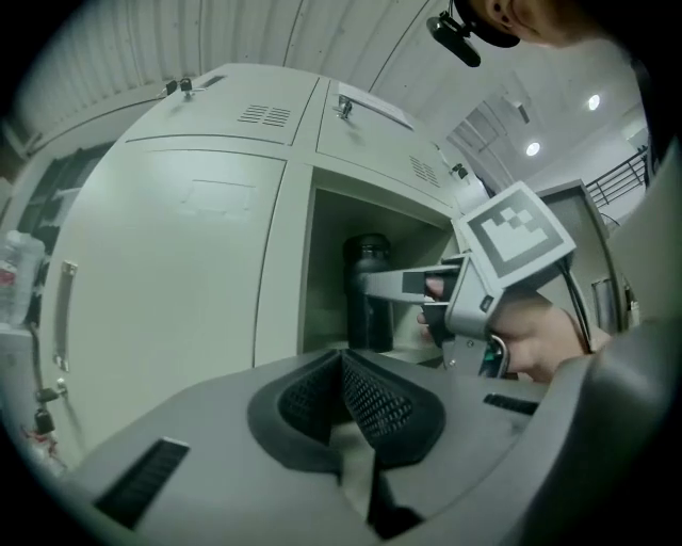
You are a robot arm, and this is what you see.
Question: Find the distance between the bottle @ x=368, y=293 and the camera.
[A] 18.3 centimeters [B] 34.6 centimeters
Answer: [A] 18.3 centimeters

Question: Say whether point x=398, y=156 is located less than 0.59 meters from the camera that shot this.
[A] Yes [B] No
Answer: [A] Yes

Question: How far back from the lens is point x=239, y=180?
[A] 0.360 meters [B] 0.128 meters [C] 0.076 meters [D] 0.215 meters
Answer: [B] 0.128 meters

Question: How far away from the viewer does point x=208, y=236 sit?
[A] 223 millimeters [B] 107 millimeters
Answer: [B] 107 millimeters

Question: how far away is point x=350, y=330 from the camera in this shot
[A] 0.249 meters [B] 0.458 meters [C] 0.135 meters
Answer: [A] 0.249 meters

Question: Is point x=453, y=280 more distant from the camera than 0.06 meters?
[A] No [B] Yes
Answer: [B] Yes

